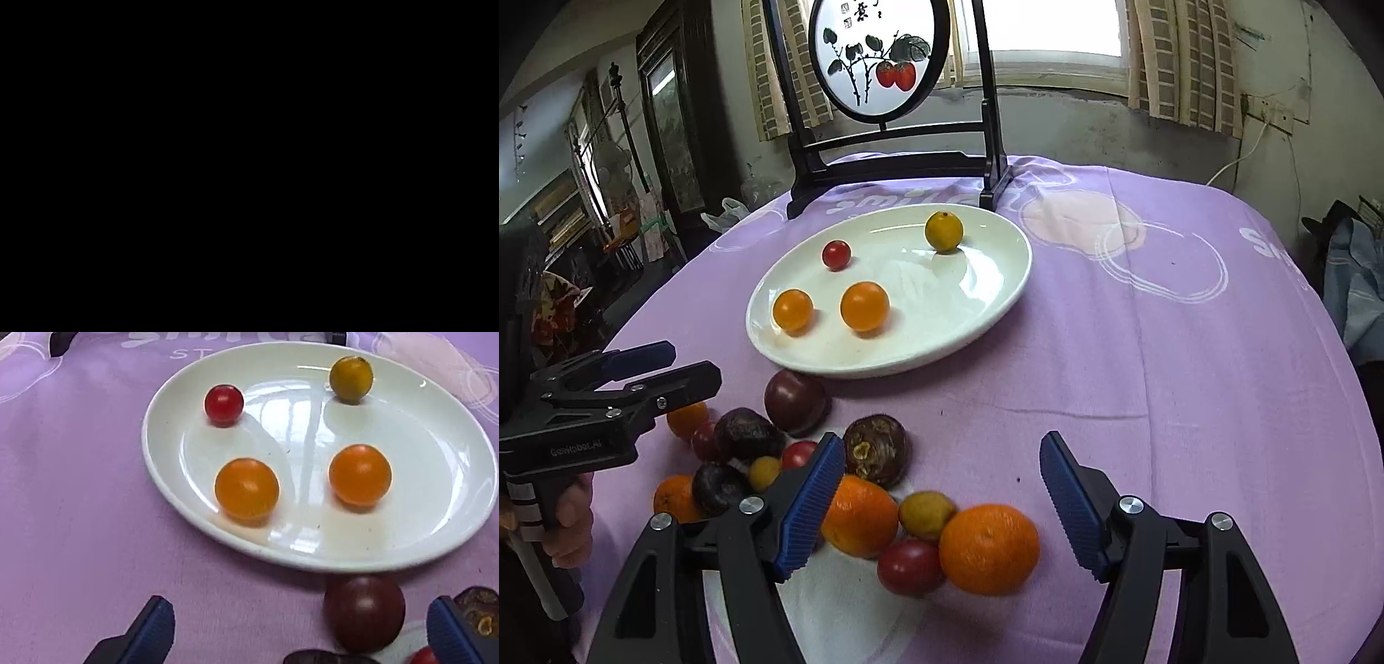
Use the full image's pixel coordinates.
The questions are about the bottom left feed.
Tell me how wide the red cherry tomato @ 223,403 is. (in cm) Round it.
3 cm
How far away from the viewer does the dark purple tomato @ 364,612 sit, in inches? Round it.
7 in
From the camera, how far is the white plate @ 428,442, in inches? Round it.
12 in
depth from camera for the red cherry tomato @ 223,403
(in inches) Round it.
11 in
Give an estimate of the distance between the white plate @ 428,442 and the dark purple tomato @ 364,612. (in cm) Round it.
18 cm
